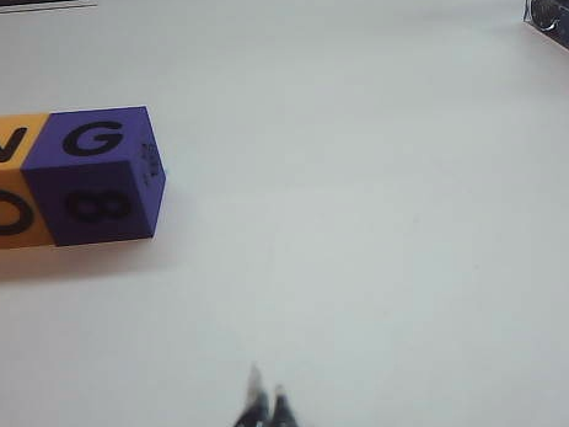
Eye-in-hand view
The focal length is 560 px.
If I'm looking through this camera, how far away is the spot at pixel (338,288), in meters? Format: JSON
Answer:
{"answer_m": 0.264}
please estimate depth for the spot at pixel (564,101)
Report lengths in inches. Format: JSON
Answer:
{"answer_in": 14.6}
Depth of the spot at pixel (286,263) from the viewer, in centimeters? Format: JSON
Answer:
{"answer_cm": 27.9}
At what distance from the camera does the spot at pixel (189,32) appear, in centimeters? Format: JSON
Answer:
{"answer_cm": 50.4}
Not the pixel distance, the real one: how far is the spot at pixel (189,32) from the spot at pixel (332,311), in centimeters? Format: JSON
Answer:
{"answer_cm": 34.1}
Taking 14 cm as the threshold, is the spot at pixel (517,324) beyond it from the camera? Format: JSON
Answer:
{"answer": true}
